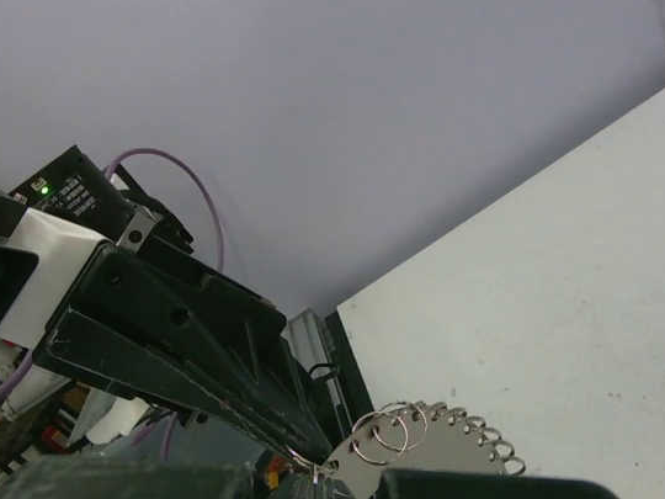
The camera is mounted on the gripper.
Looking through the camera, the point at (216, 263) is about 79 cm away.
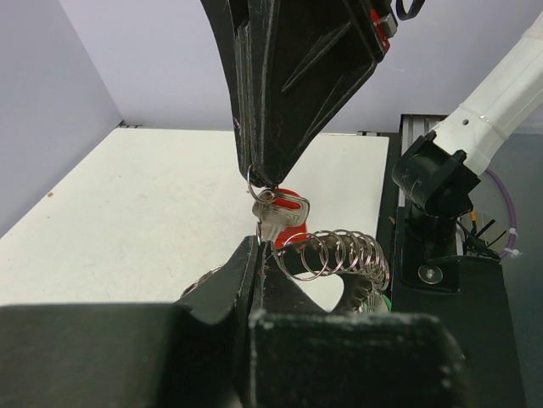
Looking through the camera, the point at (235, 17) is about 15 cm away.
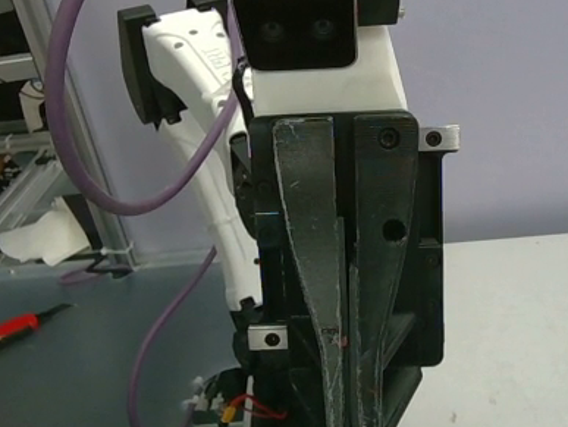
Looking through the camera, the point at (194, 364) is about 69 cm away.
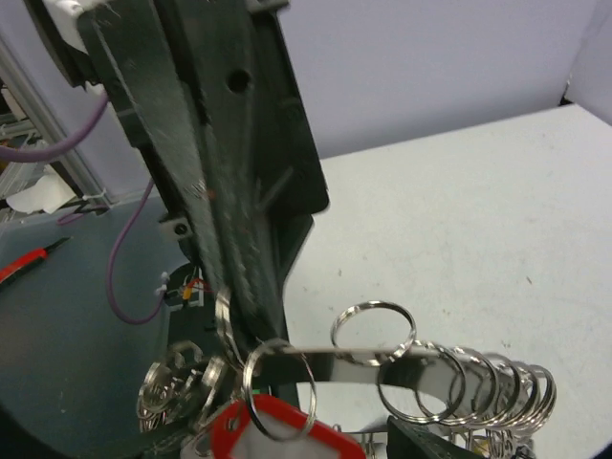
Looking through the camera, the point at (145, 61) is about 11 cm away.
